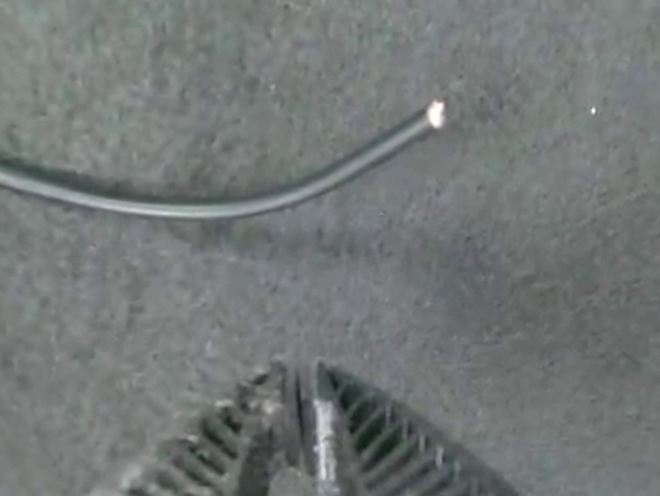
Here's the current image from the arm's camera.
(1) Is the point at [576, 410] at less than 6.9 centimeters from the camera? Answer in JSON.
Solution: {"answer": false}
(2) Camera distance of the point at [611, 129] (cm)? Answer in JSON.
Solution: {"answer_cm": 15.1}
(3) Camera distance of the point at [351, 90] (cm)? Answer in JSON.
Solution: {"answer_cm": 15.1}
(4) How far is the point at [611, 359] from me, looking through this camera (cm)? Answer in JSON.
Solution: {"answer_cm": 15.9}
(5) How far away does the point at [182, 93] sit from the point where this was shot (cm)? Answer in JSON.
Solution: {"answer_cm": 15.2}
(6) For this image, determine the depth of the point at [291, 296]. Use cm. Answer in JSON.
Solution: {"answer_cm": 15.9}
